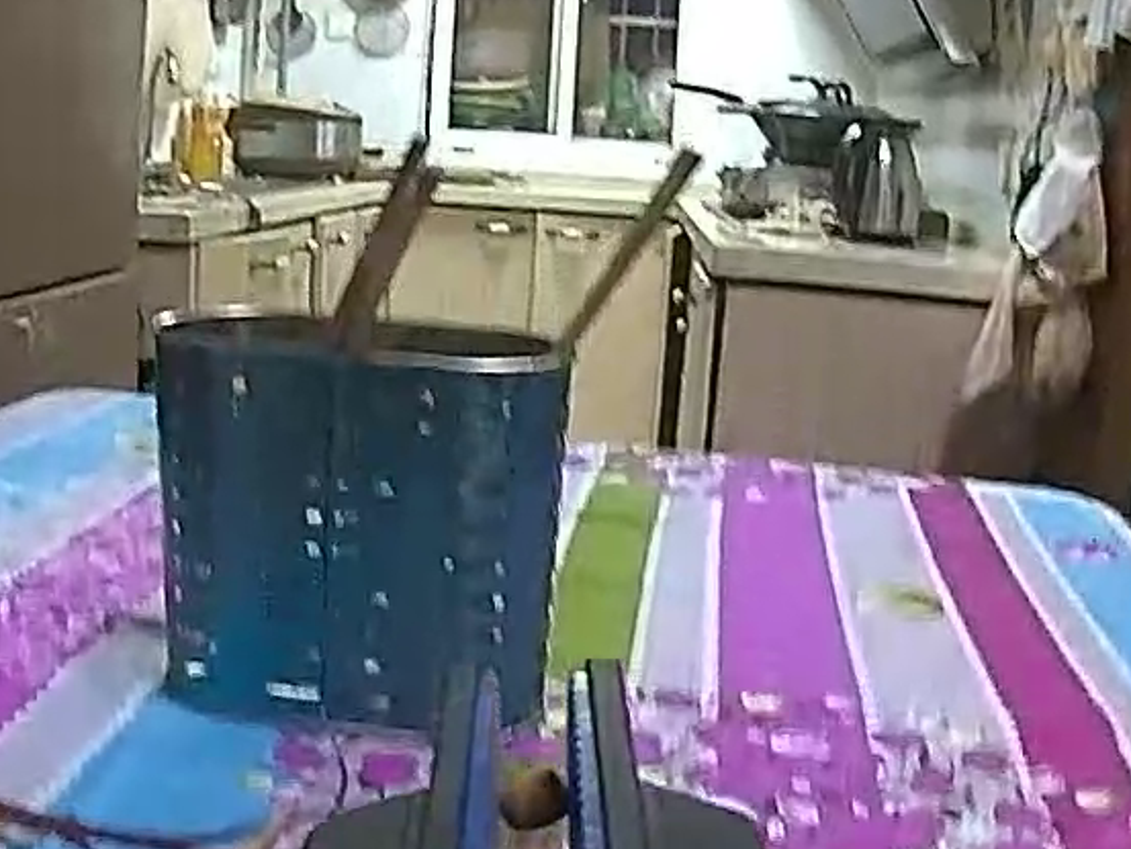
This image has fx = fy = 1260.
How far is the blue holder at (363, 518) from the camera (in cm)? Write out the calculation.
Real size ≈ 14.3 cm
Edge pixels: (164, 509), (556, 537)
Size in pixels = √((556 − 164)² + (537 − 509)²) = 393 px
Depth = focal length × real size / size in pixels = 1260 × 14.3 / 393 = 45.8 cm
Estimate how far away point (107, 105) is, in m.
1.372
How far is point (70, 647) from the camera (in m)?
0.493
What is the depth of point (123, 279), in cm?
146.2
